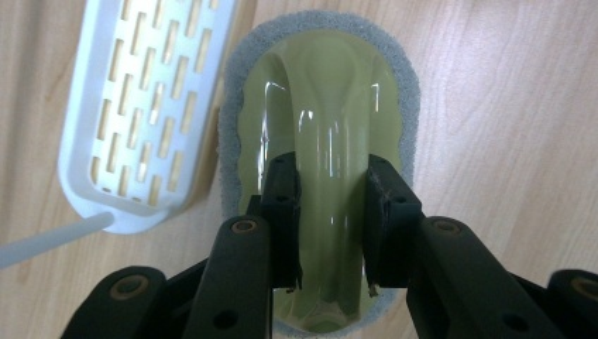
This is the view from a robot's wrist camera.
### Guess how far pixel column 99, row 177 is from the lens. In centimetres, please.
Around 16.7 cm

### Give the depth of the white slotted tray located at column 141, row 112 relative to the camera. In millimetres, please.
Around 161 mm

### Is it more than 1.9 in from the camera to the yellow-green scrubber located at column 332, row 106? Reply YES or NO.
YES

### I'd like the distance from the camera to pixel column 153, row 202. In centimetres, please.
Around 16.5 cm

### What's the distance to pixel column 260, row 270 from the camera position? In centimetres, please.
Around 6.0 cm

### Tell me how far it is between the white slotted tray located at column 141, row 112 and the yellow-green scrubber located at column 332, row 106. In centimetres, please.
Around 11.7 cm

